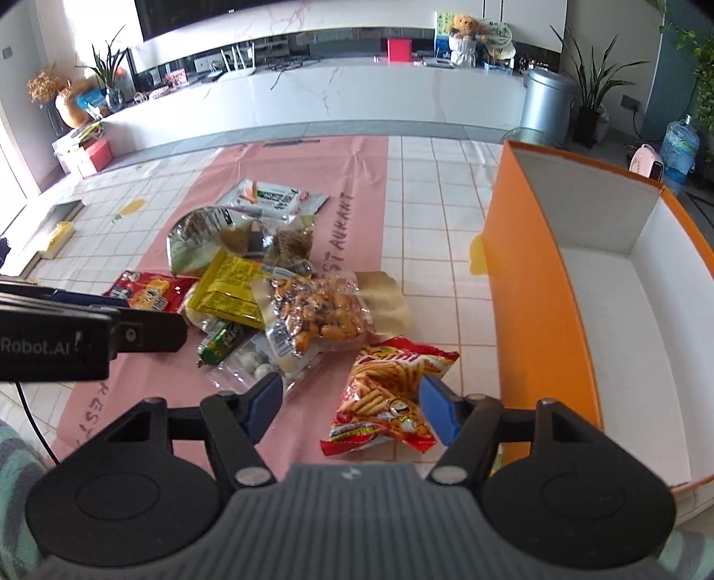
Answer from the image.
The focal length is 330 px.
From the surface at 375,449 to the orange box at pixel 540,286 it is 15.4 centimeters.
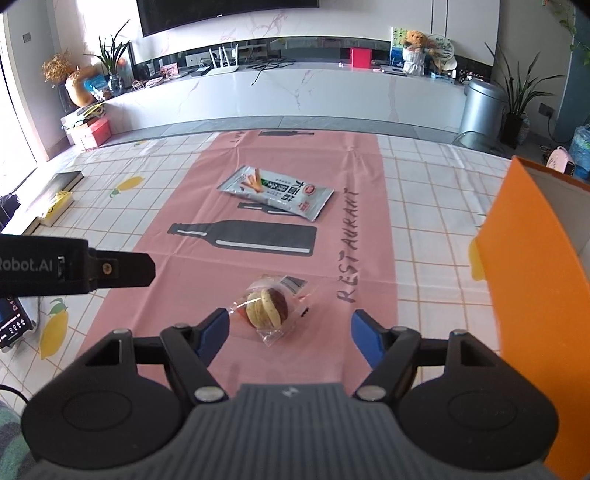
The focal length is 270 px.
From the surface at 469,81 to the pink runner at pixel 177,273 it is 171.1 centimeters.
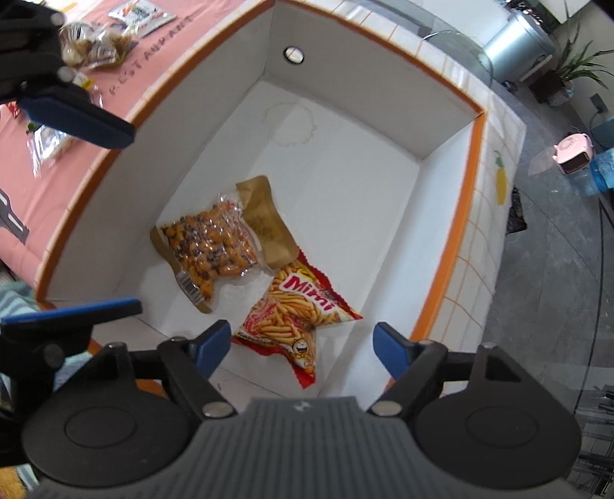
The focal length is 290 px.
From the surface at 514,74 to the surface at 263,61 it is 145.9 centimeters.
